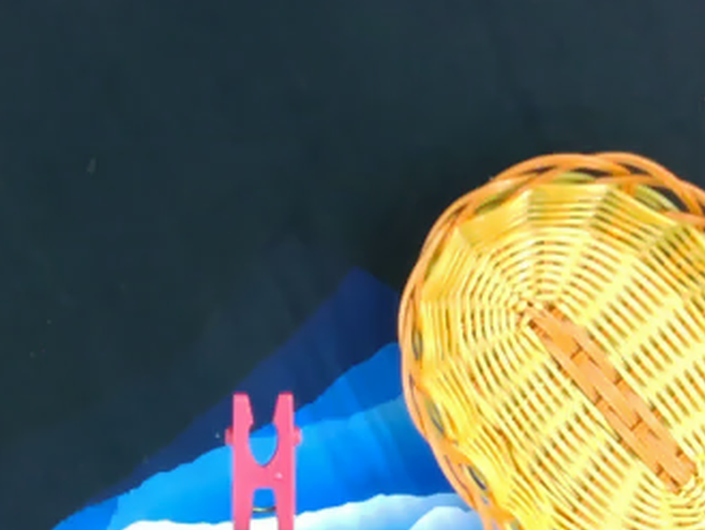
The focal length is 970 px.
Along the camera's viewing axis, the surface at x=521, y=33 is 391 millimetres out.
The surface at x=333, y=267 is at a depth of 396 millimetres.
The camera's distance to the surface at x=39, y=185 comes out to 376 millimetres.
